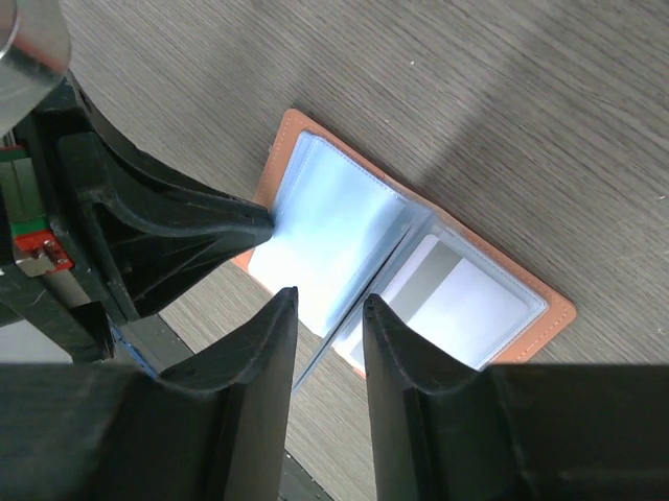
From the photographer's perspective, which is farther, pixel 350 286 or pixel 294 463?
pixel 294 463

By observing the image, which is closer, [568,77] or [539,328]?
[568,77]

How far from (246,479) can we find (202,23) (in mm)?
217

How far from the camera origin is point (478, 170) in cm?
17.1

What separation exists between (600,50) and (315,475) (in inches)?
11.51

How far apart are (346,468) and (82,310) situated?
7.83 inches

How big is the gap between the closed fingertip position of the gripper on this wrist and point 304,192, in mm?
75

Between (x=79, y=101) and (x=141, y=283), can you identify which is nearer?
(x=79, y=101)

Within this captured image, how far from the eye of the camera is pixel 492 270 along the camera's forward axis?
0.174 metres

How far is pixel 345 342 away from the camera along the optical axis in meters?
0.227

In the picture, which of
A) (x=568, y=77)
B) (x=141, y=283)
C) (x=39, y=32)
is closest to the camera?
(x=39, y=32)

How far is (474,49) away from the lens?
15.7 centimetres

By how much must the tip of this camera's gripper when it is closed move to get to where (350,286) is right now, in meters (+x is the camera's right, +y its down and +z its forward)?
(0.010, 0.001, 0.061)

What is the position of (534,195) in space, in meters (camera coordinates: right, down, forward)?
(0.080, -0.022, 0.163)

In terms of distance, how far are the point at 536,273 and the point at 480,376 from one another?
0.503ft

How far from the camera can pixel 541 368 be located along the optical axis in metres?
0.035

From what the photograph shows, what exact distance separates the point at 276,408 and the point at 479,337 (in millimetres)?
122

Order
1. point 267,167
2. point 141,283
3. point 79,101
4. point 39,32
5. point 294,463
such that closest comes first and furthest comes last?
point 39,32 → point 79,101 → point 141,283 → point 267,167 → point 294,463

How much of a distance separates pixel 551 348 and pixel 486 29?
135mm

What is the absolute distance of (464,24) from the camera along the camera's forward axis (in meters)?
0.156

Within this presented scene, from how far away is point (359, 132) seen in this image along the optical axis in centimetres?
19.0

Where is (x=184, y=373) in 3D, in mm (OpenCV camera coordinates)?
(-27, 22, 74)

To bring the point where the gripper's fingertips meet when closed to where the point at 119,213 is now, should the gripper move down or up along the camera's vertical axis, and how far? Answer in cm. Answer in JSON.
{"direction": "up", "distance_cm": 2.8}

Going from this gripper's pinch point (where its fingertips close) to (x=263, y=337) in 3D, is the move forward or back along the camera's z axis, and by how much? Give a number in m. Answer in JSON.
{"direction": "back", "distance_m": 0.053}

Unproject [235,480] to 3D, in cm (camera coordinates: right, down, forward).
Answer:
(-1.7, 3.8, 6.7)

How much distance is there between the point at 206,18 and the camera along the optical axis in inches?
8.21

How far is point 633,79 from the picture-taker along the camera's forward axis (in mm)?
138
